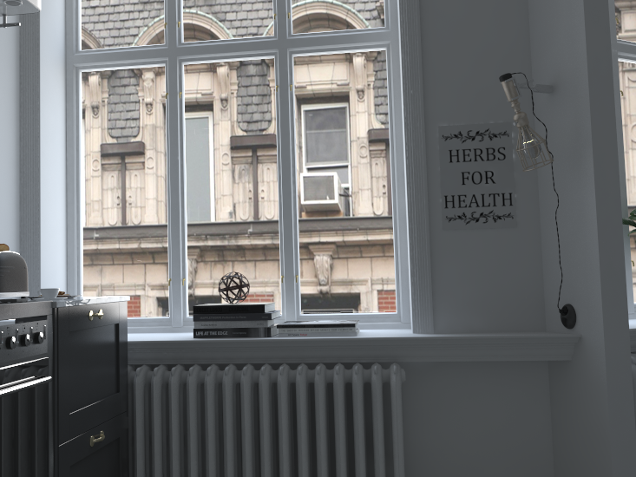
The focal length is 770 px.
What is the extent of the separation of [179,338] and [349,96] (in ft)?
4.73

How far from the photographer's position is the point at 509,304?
132 inches

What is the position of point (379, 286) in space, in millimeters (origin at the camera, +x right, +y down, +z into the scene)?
(296, 232, 3752)

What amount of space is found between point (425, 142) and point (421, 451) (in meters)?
1.33

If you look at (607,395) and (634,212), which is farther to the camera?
(634,212)

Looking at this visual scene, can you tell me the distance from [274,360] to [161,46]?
5.69 ft

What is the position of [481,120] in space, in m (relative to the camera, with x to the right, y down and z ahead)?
(0.71, -0.51, 3.39)

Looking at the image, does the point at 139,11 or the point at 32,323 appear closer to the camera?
the point at 32,323

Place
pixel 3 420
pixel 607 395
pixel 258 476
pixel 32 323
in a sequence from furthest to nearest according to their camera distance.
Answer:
1. pixel 258 476
2. pixel 607 395
3. pixel 32 323
4. pixel 3 420

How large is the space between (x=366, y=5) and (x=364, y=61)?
28cm

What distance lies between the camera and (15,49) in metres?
3.55

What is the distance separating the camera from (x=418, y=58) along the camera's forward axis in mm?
3423

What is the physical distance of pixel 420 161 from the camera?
340 centimetres

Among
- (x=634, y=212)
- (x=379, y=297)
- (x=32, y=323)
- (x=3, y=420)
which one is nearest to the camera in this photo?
(x=3, y=420)

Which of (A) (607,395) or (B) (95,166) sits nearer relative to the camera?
(A) (607,395)

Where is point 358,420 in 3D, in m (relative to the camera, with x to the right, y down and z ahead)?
(0.16, 0.73, 3.13)

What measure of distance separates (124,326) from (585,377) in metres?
1.87

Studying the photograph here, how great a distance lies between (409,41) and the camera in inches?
135

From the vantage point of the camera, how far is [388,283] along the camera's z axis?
3750 mm

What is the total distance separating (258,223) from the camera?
3.82 m

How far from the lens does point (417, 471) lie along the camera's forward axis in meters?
3.35

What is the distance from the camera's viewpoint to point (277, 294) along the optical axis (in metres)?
3.80

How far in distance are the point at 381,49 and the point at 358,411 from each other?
1765 mm
